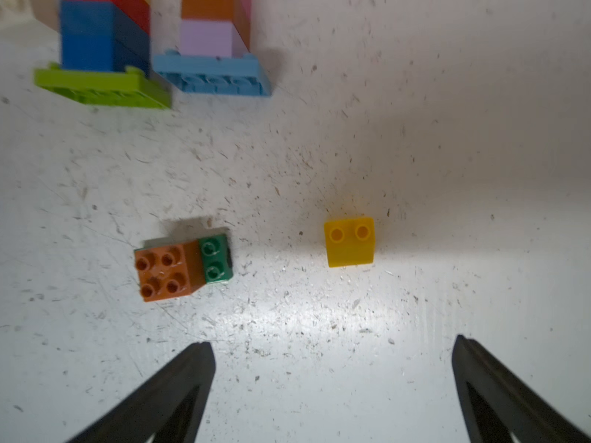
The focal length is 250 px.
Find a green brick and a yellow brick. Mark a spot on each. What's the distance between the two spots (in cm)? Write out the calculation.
Green brick: pixel (216, 261), depth ≈ 17.6 cm
Yellow brick: pixel (349, 242), depth ≈ 15.7 cm
Difference across the image ≈ 9.4 cm
Depth difference = 17.6 - 15.7 = 1.9 cm
Straight-line distance = sqrt(difference across the image^2 + depth difference^2) = sqrt(9.4^2 + 1.9^2) = 9.6 cm
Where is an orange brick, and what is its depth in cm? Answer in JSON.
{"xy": [166, 271], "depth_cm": 15.7}
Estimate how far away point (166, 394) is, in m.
0.077
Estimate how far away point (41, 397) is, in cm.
18.8
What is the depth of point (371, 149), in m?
0.186
